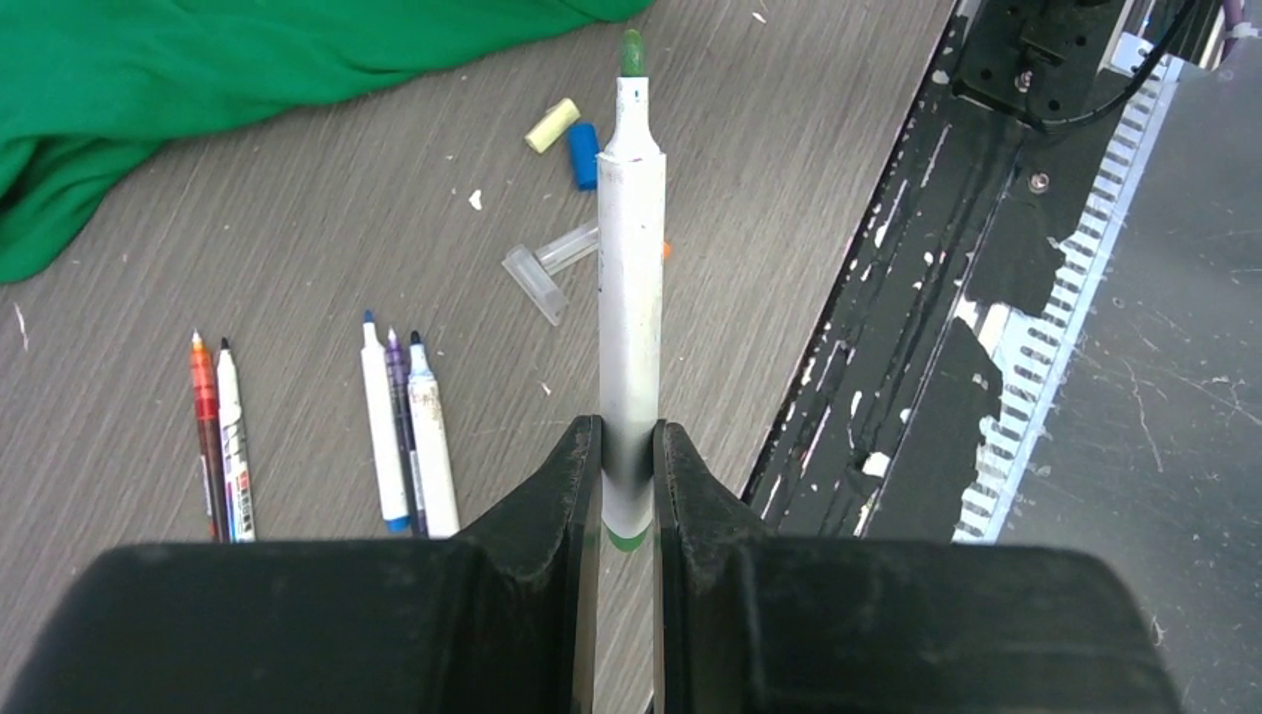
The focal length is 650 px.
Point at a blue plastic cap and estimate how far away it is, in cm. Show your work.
Pixel: (581, 137)
Endpoints: (580, 124), (591, 189)
Size in the image = √((591 − 580)² + (189 − 124)²) = 66 px
Physical size ≈ 3.4 cm
Depth = focal length × physical size ÷ size in the image = 650 × 3.4 ÷ 66 = 33.5 cm
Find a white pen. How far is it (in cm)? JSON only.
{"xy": [387, 461], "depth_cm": 32.0}
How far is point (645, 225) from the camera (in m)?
0.116
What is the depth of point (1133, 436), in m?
0.337
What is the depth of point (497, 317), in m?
0.334
